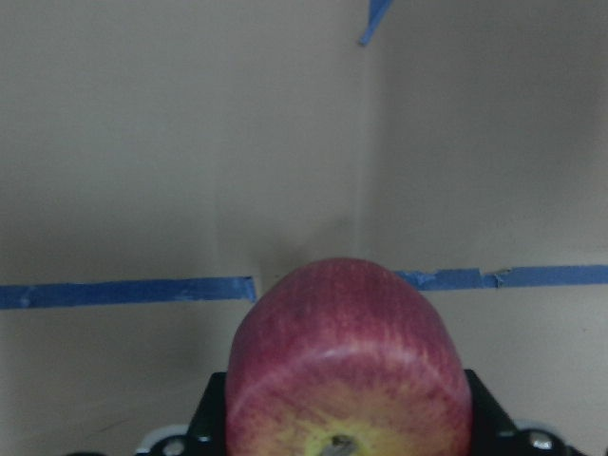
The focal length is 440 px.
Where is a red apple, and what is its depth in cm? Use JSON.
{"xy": [345, 368], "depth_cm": 10.5}
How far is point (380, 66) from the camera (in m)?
0.176
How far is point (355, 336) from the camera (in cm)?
10.7
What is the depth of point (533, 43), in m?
0.183
